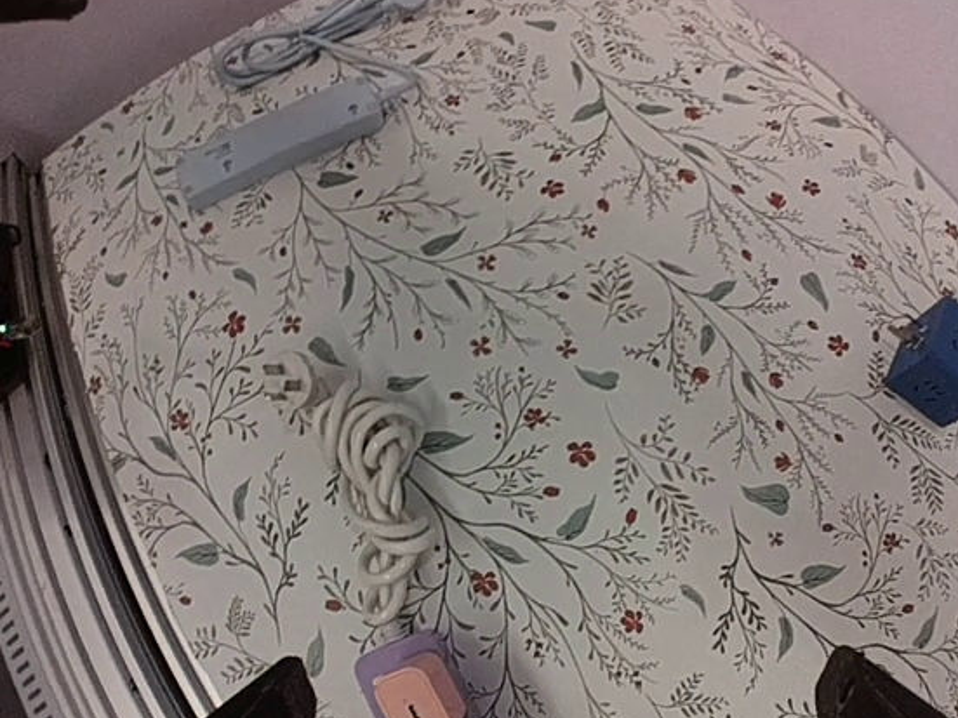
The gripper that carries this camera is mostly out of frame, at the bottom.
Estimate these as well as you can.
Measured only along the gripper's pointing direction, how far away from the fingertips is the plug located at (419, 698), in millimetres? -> Roughly 95 millimetres.
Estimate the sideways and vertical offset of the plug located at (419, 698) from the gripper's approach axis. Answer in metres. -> Move 0.063 metres left and 0.138 metres down.
